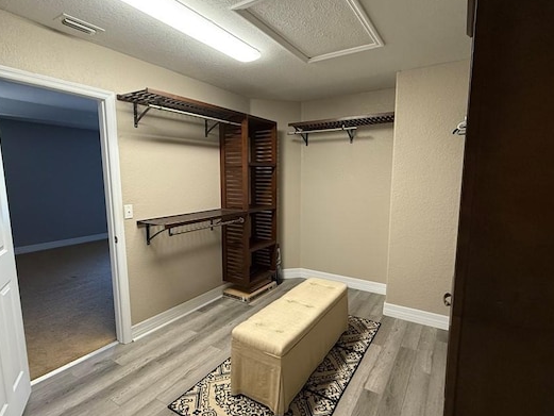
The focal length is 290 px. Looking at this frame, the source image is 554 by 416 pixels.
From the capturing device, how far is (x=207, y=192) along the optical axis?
3269 mm

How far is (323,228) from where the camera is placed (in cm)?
397

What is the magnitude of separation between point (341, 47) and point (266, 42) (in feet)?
1.94

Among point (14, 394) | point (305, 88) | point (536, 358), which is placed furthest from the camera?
point (305, 88)

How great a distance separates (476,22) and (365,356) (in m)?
2.34

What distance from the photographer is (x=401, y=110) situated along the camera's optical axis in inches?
110

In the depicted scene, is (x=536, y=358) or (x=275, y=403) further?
(x=275, y=403)

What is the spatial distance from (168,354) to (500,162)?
2.56m

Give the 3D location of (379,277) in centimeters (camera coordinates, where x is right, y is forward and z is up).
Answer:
(128, 360, -88)

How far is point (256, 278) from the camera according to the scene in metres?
3.58

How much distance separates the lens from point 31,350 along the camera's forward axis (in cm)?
237

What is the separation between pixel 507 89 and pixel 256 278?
323cm

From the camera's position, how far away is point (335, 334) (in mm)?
2335

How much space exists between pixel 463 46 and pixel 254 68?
1685 mm

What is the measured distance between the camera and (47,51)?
1.94m

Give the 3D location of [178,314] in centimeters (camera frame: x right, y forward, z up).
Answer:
(-103, 294, -111)

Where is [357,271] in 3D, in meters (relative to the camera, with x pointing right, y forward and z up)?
(1.06, 3.76, -0.84)

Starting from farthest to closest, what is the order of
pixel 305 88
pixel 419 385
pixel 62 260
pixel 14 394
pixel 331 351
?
pixel 62 260
pixel 305 88
pixel 331 351
pixel 419 385
pixel 14 394

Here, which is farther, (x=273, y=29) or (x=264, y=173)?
(x=264, y=173)

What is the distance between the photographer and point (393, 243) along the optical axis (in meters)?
2.95

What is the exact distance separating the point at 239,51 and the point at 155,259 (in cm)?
197

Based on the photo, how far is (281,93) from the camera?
11.5 feet

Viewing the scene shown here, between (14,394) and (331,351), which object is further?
(331,351)
